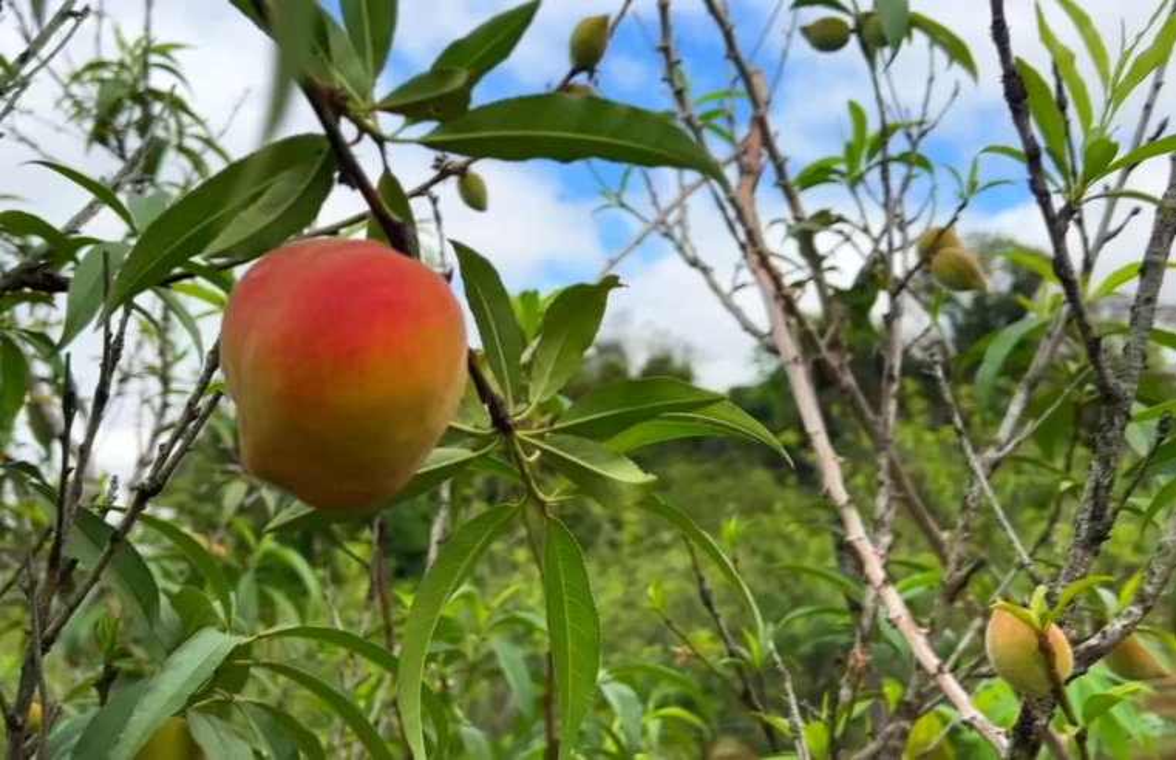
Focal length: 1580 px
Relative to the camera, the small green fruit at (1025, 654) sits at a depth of 62.0 cm.
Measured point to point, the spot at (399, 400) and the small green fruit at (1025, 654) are 30.6 cm apart.
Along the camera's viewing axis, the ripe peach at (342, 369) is 43.1 cm out.
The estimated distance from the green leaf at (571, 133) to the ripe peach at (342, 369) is 9.4 cm.
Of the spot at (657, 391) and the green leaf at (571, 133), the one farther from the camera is the spot at (657, 391).
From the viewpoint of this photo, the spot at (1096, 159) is 70.3 cm away.
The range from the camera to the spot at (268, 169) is 44.6 cm.
